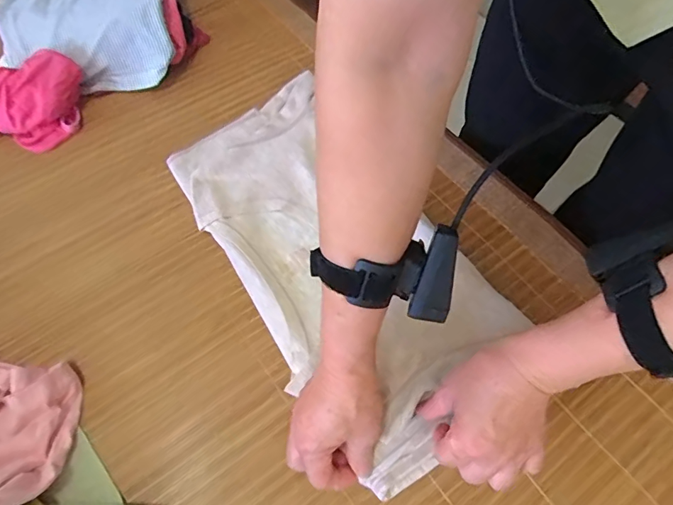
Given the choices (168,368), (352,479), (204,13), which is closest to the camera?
(352,479)

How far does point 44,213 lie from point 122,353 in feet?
0.727

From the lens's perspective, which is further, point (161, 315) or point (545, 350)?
point (161, 315)

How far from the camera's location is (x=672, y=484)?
402 mm

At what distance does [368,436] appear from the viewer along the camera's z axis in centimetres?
37.1

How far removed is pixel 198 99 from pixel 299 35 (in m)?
0.189

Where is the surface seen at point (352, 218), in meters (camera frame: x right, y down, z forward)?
(0.010, -0.021, 0.286)

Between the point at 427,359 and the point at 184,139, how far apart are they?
421 mm

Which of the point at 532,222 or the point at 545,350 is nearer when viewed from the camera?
the point at 545,350

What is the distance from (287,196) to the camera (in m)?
0.552

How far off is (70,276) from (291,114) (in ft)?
1.083

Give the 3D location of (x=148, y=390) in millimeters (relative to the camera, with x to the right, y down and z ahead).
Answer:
(-188, 138, 455)

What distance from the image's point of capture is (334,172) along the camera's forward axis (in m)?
0.280

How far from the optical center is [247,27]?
2.392ft

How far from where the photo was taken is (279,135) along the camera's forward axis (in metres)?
0.589

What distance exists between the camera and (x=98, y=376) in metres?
0.461

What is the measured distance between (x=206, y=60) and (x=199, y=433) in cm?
52.9

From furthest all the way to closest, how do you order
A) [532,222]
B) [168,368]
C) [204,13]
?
[204,13] > [532,222] > [168,368]

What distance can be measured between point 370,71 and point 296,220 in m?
0.302

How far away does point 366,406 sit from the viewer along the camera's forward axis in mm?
358

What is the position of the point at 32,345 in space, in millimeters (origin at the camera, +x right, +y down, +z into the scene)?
(-321, 98, 479)

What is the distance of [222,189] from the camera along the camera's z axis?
55.1 cm
